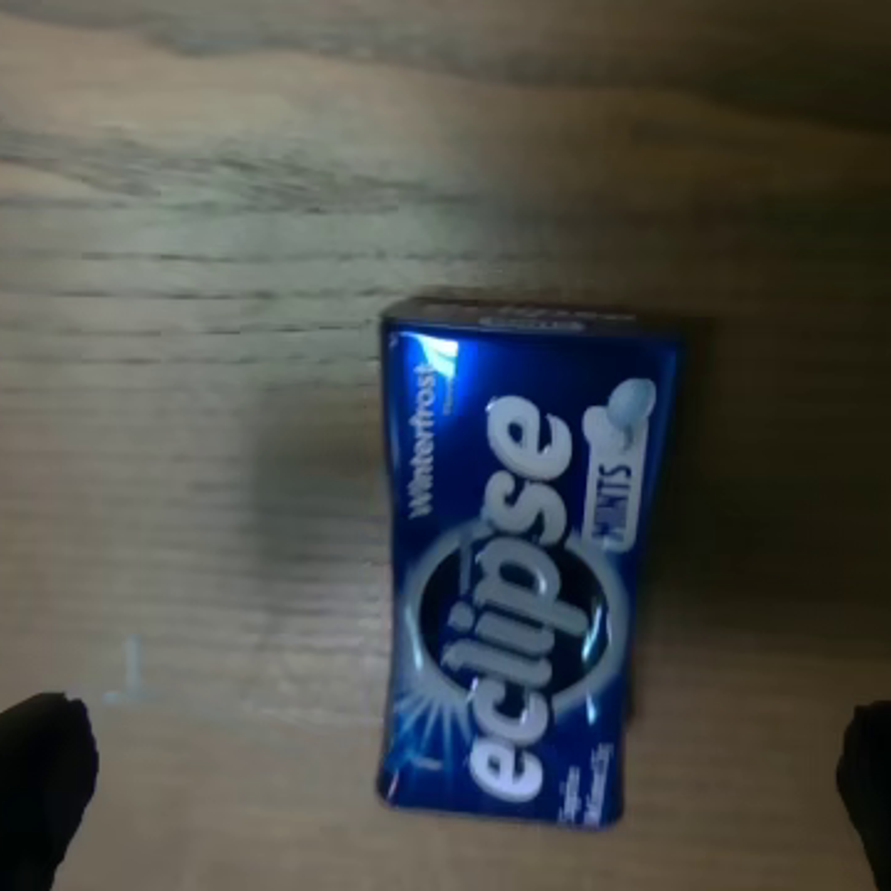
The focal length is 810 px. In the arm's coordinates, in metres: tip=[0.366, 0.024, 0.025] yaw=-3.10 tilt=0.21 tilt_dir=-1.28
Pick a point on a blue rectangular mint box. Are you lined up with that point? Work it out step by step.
Blue rectangular mint box: pixel (523, 590)
Where the gripper would land: (482, 638)
Offset right in the image: about 0.005 m
Offset up in the image: about 0.008 m
Image right, in the arm's axes = (cos(yaw), sin(yaw)) = (cos(-3.10), sin(-3.10)) = (-0.999, -0.042)
Image up, in the arm's axes = (-sin(yaw), cos(yaw)) = (0.042, -0.999)
Move = offset right * image right + offset up * image up = 0.005 * (-0.999, -0.042) + 0.008 * (0.042, -0.999) = (-0.005, -0.008) m
Goal = tip + move = (0.366, 0.024) + (-0.005, -0.008) = (0.361, 0.016) m
Distance to move = sqrt((-0.005)^2 + (-0.008)^2) = 0.009 m
Lined up (within 0.02 m)? 0.009 < 0.02, so yes
